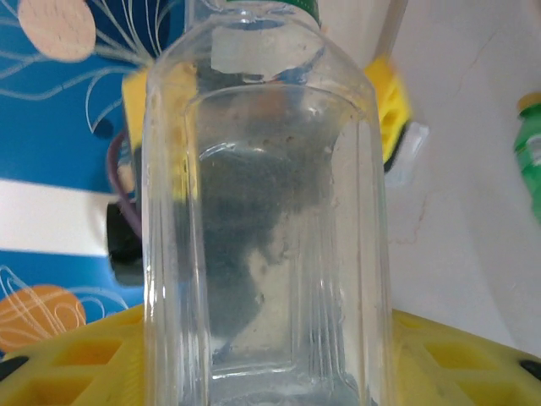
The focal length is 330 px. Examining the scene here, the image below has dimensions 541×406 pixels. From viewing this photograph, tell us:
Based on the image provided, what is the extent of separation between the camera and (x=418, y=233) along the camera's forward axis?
53.8 cm

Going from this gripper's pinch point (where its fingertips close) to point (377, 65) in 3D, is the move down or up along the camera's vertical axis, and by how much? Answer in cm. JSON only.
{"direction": "up", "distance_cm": 10.5}

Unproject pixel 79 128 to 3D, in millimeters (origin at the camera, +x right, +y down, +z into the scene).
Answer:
(-319, -126, 553)

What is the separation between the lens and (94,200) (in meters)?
0.60

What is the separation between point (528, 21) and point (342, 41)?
32.9cm

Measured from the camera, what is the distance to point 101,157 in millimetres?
580

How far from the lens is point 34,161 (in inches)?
21.36

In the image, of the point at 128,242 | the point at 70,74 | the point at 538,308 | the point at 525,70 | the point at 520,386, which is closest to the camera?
the point at 520,386

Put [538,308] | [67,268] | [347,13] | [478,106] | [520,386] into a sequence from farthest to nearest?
[347,13] > [67,268] > [478,106] > [538,308] > [520,386]

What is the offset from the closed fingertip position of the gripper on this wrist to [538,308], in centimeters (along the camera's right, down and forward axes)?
(30.8, 8.7, 28.4)

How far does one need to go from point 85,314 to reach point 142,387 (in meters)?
0.70

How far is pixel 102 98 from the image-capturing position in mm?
553

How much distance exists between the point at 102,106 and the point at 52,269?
311mm

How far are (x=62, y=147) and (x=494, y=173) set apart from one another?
2.167 feet

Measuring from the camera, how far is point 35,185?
55.4cm

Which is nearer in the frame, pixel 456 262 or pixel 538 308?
pixel 538 308

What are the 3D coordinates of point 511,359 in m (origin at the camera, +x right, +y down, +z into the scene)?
(0.047, 0.030, 0.063)

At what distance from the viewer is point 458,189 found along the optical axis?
487 mm

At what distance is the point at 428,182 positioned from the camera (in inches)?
21.05

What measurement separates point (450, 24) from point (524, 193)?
0.31 meters

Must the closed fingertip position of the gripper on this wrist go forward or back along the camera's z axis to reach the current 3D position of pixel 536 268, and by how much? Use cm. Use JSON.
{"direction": "forward", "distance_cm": 29.1}

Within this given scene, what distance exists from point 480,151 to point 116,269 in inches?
19.00

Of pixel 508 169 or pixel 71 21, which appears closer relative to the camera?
pixel 508 169

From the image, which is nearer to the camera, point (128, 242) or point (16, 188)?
point (128, 242)

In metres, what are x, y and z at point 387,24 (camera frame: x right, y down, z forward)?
(0.245, -0.367, 0.679)

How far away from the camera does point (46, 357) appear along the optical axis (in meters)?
0.06

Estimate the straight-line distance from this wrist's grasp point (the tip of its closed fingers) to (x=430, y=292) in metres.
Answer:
0.49
